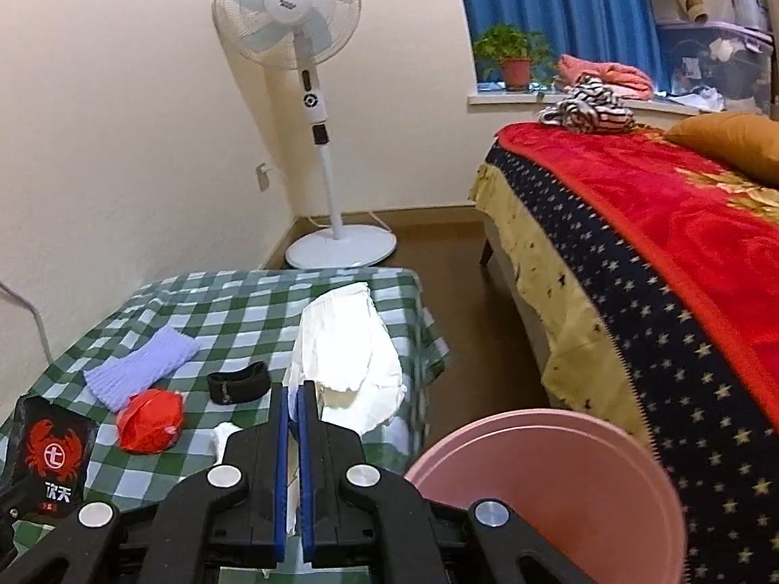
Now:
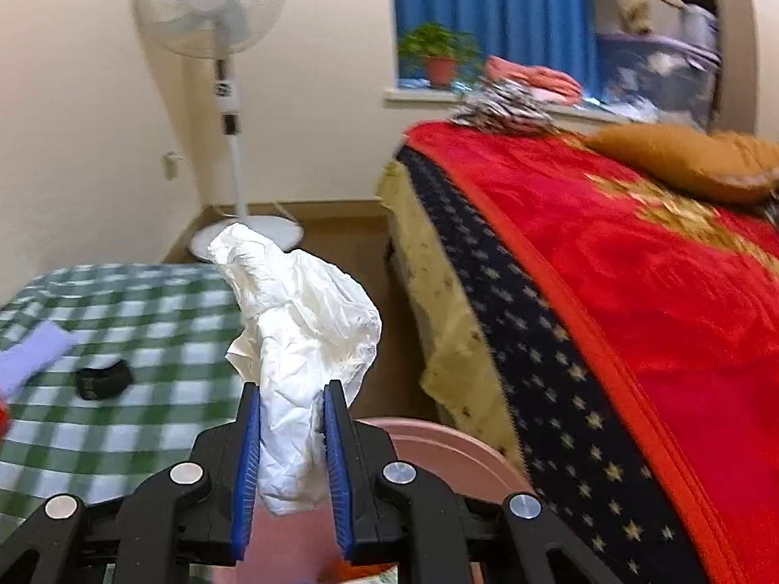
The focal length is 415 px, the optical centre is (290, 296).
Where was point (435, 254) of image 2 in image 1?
[545, 253]
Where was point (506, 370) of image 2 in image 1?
[632, 357]
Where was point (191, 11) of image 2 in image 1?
[272, 23]
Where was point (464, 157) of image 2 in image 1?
[562, 155]
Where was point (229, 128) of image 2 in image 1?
[319, 138]
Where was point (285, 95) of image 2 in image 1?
[370, 104]
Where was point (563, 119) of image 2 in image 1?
[639, 114]
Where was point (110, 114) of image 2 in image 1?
[203, 127]
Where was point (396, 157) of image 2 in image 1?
[487, 160]
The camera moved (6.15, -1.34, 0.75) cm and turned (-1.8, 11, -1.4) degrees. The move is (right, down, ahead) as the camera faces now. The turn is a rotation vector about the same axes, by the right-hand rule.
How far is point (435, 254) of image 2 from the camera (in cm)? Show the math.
In image 1: (545, 253)
Lens distortion: too large to triangulate
Depth by eye ≈ 63.0 cm
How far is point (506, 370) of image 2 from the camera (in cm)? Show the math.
In image 1: (632, 357)
Lens distortion: too large to triangulate
Depth by eye ≈ 33.5 cm
